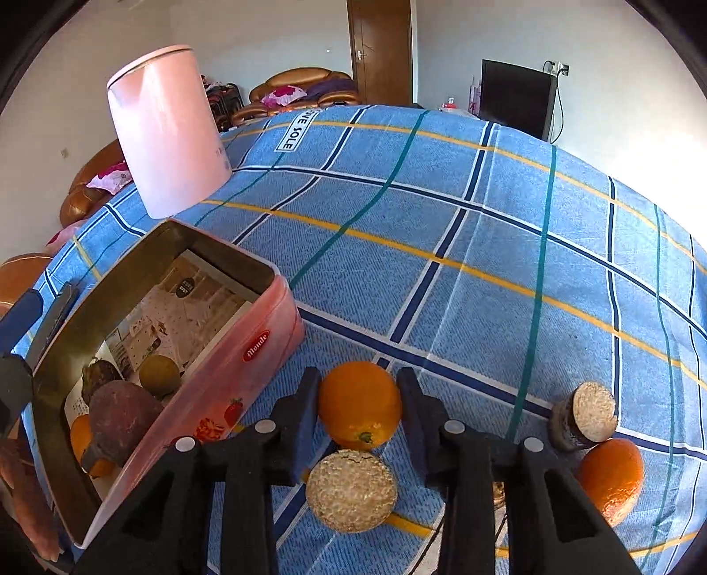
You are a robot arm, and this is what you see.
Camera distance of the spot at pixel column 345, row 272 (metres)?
0.180 m
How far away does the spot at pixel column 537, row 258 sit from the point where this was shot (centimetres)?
18.0 cm
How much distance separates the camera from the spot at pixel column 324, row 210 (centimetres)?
23.1 cm
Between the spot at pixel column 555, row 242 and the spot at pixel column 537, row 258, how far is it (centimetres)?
3.7 cm
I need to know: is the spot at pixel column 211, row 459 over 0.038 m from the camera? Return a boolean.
true
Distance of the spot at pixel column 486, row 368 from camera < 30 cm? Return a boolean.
true
